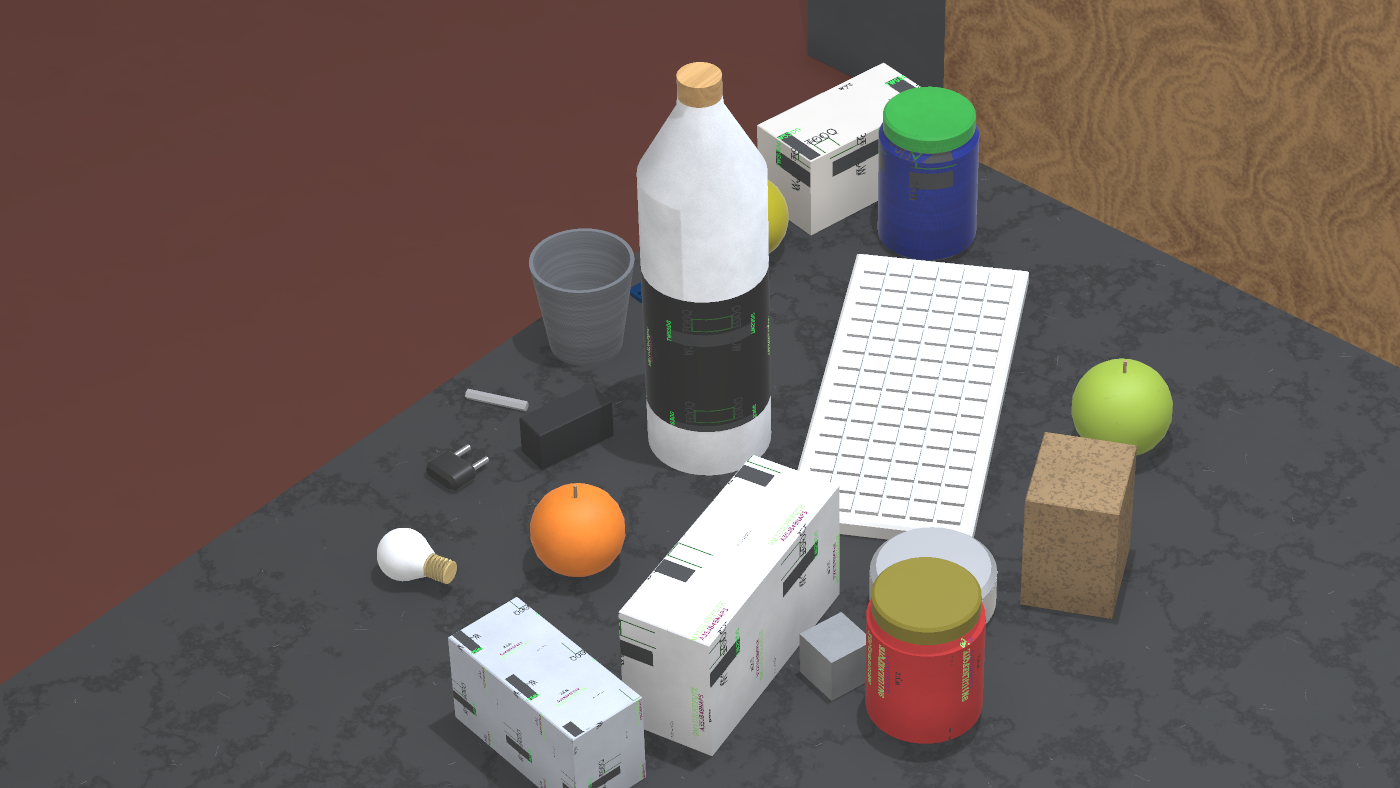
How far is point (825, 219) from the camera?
8.969 ft

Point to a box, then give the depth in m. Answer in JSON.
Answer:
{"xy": [830, 148], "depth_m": 2.699}

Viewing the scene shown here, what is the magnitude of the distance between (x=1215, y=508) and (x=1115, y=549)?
15.1cm

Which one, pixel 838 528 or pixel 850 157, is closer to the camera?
pixel 838 528

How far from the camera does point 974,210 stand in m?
2.696

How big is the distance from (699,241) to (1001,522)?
296 millimetres

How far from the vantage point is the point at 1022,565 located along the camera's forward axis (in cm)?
238.9

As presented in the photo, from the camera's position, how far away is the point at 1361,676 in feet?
7.717

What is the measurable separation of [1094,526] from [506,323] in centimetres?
157.4

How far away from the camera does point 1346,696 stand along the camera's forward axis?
92.05 inches

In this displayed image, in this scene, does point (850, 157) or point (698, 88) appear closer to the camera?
point (698, 88)

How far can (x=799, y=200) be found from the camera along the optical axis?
8.935ft

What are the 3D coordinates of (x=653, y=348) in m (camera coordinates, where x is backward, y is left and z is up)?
(-2.474, 0.032, 0.031)

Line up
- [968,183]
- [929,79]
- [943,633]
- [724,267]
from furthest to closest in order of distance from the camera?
[929,79], [968,183], [724,267], [943,633]

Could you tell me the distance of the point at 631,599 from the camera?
228.0 cm

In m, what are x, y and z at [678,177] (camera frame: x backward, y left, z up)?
(-2.372, 0.014, 0.143)

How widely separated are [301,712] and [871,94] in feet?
2.342

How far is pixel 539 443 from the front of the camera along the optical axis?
98.99 inches
